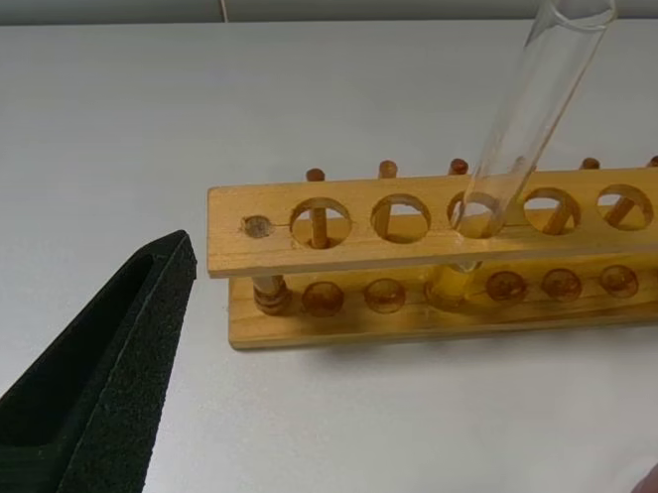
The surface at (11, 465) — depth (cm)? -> Close to 7 centimeters.
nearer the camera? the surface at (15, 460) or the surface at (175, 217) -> That's the surface at (15, 460).
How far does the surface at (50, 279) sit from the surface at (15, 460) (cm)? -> It's about 28 centimeters.
